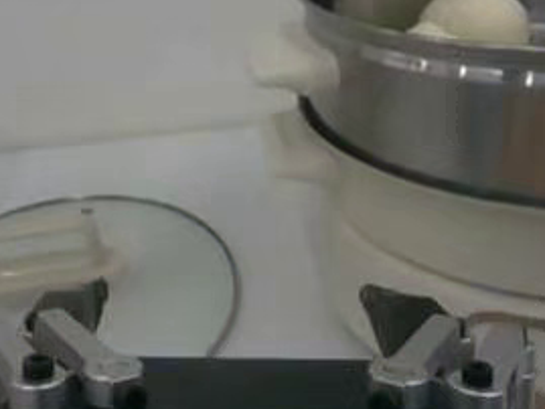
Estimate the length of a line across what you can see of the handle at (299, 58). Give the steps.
Actual span ≈ 4.6 cm
Edges: (252, 58), (335, 58)
Span in pixels = 335 - 252 = 83 px
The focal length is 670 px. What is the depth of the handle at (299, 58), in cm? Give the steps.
Depth = focal length · actual span / span in pixels = 670 · 4.6 / 83 = 37.1 cm
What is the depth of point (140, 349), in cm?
44.4
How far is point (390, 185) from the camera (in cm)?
33.5
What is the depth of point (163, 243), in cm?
54.7
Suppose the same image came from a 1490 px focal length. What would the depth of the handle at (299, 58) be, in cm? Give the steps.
Depth = focal length · actual span / span in pixels = 1490 · 4.6 / 83 = 82.6 cm
